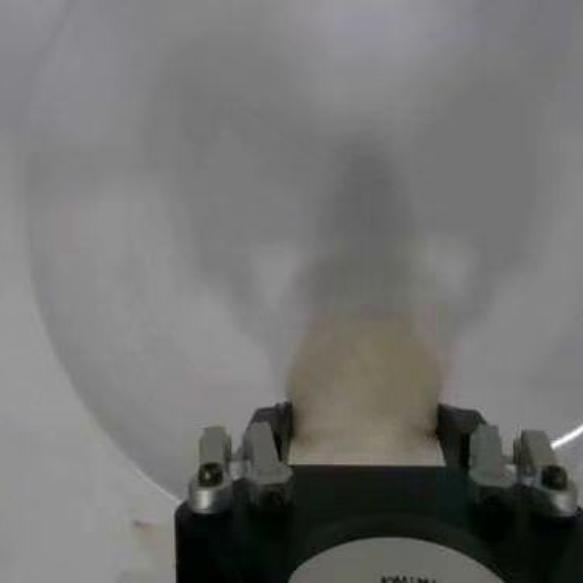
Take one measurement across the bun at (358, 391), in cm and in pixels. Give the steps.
True size: about 7.6 cm
Endpoints: (287, 391), (441, 391)
Size in pixels = 441 - 287 = 154 px
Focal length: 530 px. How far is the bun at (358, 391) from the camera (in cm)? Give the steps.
Depth = focal length * true size / size in pixels = 530 * 7.6 / 154 = 26.2 cm
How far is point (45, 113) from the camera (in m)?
0.217
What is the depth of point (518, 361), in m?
0.267
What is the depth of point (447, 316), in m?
0.262
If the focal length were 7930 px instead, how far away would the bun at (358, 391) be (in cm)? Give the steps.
Depth = focal length * true size / size in pixels = 7930 * 7.6 / 154 = 391.4 cm
